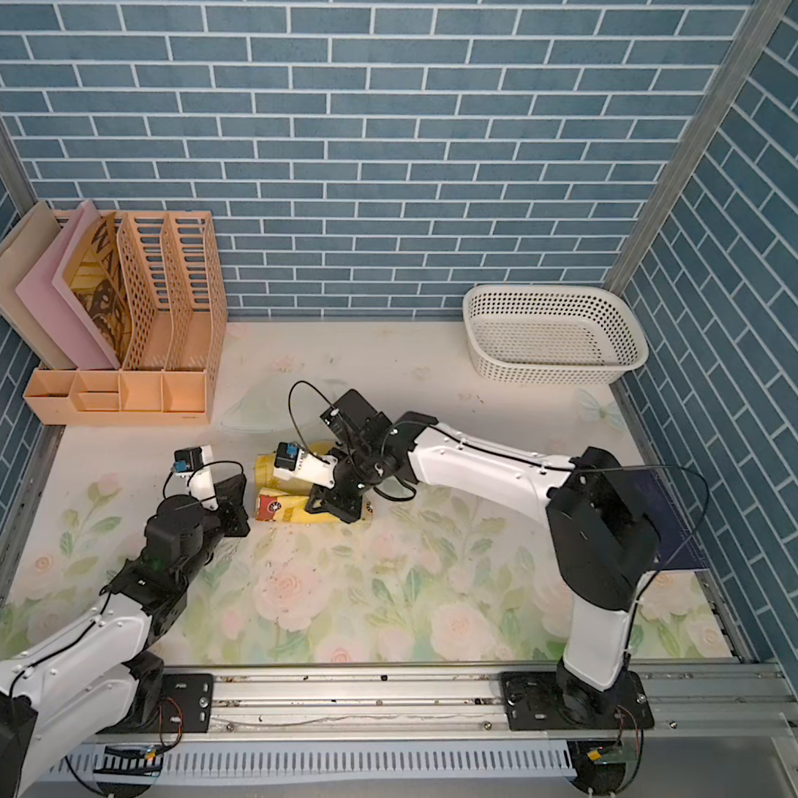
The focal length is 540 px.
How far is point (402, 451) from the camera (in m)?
0.63
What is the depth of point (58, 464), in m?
1.00
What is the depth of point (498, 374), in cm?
108.4
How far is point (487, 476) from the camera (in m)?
0.56
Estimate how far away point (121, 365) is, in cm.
103.8
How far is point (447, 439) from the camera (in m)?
0.62
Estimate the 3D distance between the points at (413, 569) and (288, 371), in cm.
46.5
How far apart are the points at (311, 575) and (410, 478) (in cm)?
32.2
